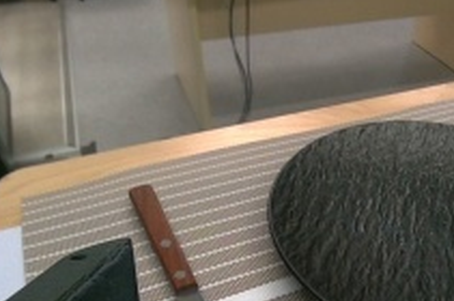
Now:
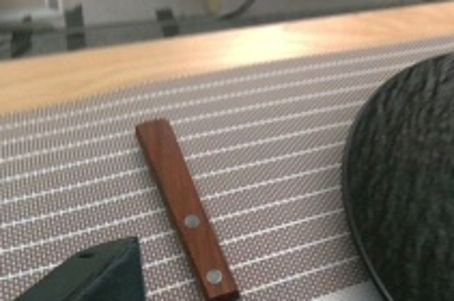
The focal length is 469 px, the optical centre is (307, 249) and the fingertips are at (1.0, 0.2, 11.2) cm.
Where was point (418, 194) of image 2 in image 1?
[326, 216]
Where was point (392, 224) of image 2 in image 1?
[305, 234]
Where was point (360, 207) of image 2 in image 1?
[280, 223]
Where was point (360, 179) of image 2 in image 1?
[281, 207]
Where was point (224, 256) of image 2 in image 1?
[189, 265]
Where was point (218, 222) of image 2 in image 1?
[186, 247]
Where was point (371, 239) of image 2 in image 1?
[286, 241]
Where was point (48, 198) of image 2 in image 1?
[68, 241]
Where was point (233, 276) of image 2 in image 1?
[194, 276]
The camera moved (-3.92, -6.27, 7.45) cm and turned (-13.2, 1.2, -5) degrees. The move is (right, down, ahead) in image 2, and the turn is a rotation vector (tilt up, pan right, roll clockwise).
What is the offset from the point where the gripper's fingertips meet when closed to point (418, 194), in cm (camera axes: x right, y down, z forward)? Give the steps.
In image 1: (326, 216)
Lens distortion: small
With the camera's turn undone = (326, 216) rotated by (13.2, -1.2, 5) degrees = (325, 105)
Parallax in x = 325 - 418 = -93 px
Pixels from centre = 325 - 307 = 18 px
Depth = (focal length * move right - pixels from centre * move ahead) / parallax = (469 * (-3.92) - 18 * 7.45) / (-93) = (-1838.48 - 134.1) / (-93) = -1972.58 / (-93) = 21.2 cm
Right of the camera = (x - centre x) * depth / focal length = (418 - 307) * 21.2 / 469 = 5.0 cm
Down from the camera = (y - centre y) * depth / focal length = (194 - 249) * 21.2 / 469 = -2.5 cm
Offset = (right, down, depth) - fingertips = (5.0, -2.5, 21.2) - (1.0, 0.2, 11.2) = (4.0, -2.7, 10.0) cm
Would closing now pinch that exact spot? no
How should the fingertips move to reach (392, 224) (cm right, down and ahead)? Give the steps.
In image 1: (305, 234)
Lens distortion: small
With the camera's turn undone = (305, 234) rotated by (13.2, -1.2, 5) degrees = (301, 123)
Parallax in y = 123 - 224 = -101 px
Pixels from centre = 123 - 249 = -126 px
Depth = (focal length * move down - pixels from centre * move ahead) / parallax = (469 * (-6.27) - (-126) * 7.45) / (-101) = (-2940.63 - (-938.7)) / (-101) = -2001.93 / (-101) = 19.8 cm
Right of the camera = (x - centre x) * depth / focal length = (392 - 307) * 19.8 / 469 = 3.6 cm
Down from the camera = (y - centre y) * depth / focal length = (224 - 249) * 19.8 / 469 = -1.1 cm
Offset = (right, down, depth) - fingertips = (3.6, -1.1, 19.8) - (1.0, 0.2, 11.2) = (2.6, -1.3, 8.6) cm
Would closing now pinch that exact spot? no
